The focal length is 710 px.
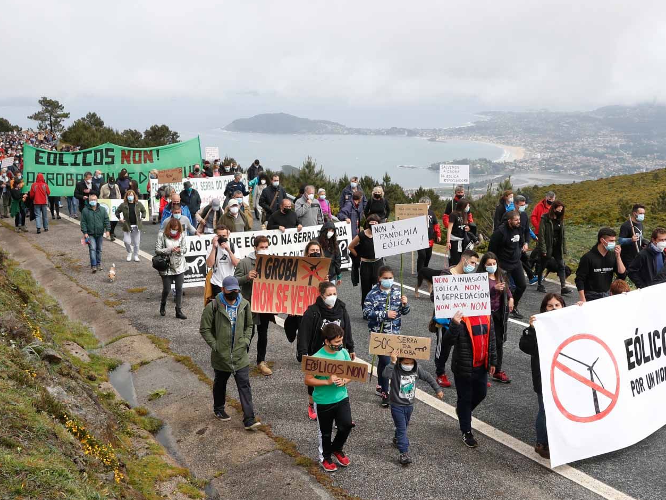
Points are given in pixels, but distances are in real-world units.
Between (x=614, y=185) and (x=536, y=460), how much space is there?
70623mm

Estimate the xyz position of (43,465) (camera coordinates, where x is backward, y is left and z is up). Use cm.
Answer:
(-644, 258, -192)

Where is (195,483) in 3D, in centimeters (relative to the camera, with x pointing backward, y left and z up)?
(-831, 160, -273)

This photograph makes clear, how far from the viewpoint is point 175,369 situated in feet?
39.0

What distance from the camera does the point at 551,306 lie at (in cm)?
837

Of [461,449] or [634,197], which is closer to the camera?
[461,449]

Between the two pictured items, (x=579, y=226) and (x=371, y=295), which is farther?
(x=579, y=226)

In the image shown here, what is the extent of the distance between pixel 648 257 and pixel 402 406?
5631 mm

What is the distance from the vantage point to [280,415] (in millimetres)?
9841

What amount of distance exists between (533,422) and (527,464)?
4.10 ft

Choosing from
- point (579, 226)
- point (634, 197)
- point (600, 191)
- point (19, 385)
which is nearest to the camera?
point (19, 385)

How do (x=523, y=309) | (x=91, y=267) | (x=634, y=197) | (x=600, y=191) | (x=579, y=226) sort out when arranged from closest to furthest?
(x=523, y=309) → (x=91, y=267) → (x=579, y=226) → (x=634, y=197) → (x=600, y=191)

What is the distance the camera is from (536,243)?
619 inches

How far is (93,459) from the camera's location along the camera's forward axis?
7423 millimetres

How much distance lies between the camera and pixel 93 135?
57555mm

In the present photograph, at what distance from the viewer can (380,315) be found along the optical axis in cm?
978

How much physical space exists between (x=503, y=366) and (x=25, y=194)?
65.2 ft

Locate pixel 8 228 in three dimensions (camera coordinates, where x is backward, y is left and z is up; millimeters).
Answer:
(-25435, 11278, 722)

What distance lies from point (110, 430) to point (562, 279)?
10.4 metres

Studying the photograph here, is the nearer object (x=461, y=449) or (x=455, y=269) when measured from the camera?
(x=461, y=449)

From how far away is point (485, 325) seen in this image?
8.89 meters

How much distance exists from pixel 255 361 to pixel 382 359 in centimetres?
301

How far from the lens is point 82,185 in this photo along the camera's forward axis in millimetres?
25081
